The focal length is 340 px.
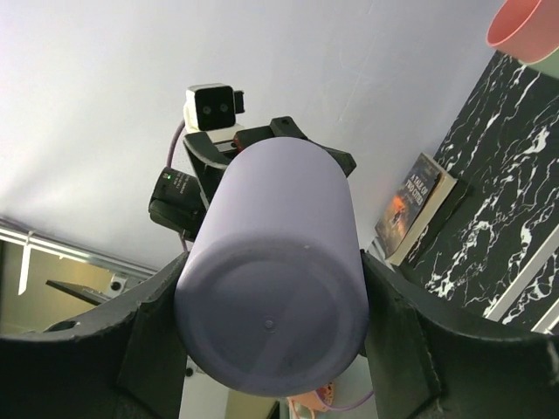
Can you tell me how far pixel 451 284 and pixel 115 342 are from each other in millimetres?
584

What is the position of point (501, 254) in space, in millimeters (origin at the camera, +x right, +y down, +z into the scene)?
(309, 58, 478)

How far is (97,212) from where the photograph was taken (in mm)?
818

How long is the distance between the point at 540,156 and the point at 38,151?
94.6 cm

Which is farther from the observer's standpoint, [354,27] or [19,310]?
[19,310]

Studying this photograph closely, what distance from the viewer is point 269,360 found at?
110mm

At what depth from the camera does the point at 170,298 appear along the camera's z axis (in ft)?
0.33

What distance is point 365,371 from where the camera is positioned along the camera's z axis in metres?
0.69

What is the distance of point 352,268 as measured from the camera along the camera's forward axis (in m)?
0.10

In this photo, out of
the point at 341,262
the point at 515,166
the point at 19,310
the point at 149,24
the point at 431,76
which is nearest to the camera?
the point at 341,262

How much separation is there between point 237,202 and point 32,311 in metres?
3.00

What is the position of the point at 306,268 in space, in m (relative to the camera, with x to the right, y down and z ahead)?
(0.007, 0.016, 0.100)

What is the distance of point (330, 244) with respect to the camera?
0.336ft

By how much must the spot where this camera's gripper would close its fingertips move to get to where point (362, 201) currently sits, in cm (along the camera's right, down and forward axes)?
(19.3, -4.8, 67.2)

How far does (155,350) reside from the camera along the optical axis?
0.09 meters

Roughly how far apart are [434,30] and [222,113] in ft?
1.79

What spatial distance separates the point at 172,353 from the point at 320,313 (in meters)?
0.05

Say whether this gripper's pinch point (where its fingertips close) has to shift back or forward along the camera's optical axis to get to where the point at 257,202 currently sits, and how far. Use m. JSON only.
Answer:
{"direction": "back", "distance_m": 0.036}

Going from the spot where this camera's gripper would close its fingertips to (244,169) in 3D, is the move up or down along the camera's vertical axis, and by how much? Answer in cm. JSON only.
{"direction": "up", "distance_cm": 3.8}

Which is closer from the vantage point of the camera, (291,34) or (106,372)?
(106,372)

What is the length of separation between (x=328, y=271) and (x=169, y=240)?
0.81m

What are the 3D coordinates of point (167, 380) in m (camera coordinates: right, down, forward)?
(-0.033, 0.047, 0.096)

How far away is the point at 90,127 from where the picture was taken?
2.396 feet

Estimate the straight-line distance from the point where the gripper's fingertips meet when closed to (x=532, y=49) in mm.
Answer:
419

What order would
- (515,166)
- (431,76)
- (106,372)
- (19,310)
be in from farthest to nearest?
(19,310)
(431,76)
(515,166)
(106,372)

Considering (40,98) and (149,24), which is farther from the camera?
(40,98)

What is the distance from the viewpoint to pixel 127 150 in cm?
75.4
